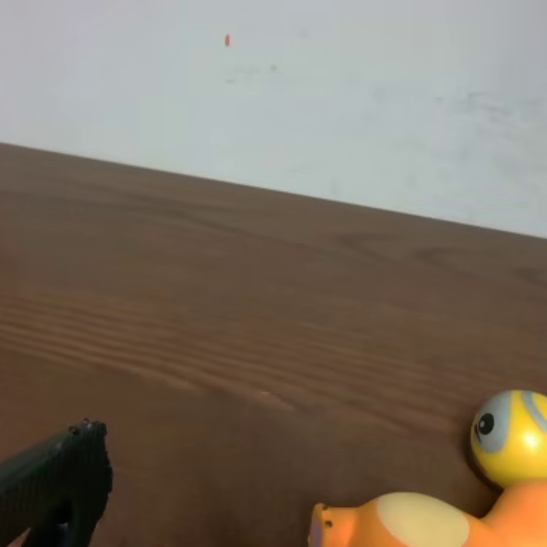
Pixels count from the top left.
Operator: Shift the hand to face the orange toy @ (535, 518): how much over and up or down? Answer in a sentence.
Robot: Shift it 3.4 inches to the right and 4.6 inches down.
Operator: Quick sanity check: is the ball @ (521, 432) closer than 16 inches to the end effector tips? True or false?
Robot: True.
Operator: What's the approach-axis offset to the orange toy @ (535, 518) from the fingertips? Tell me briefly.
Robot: Close to 2.9 inches.
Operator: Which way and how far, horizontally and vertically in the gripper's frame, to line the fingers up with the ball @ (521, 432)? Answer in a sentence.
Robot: The sideways and vertical offset from the gripper's axis to the ball @ (521, 432) is 3.9 inches to the right and 4.7 inches down.
